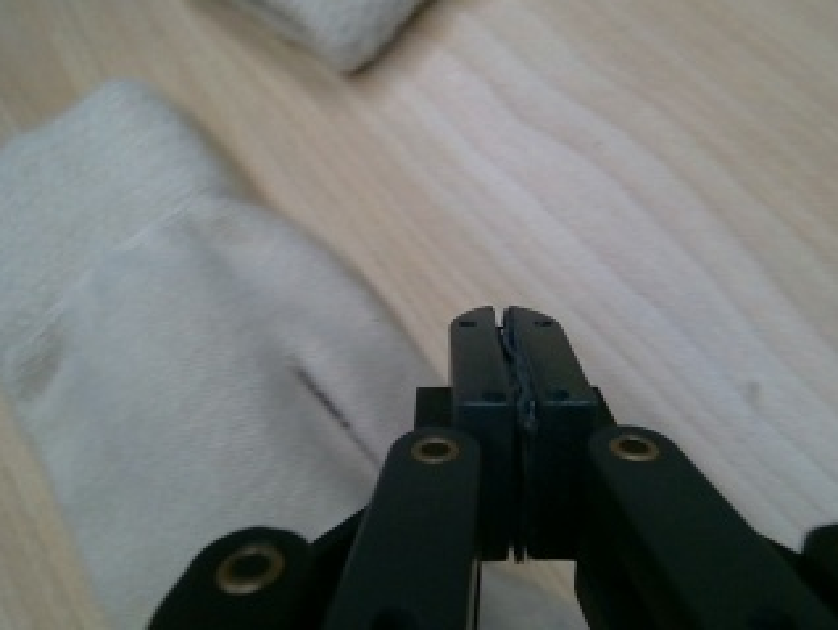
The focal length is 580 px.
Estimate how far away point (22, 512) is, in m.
0.139
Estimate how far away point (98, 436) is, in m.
0.122
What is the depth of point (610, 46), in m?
0.169
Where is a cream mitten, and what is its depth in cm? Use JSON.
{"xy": [209, 370], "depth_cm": 11.8}
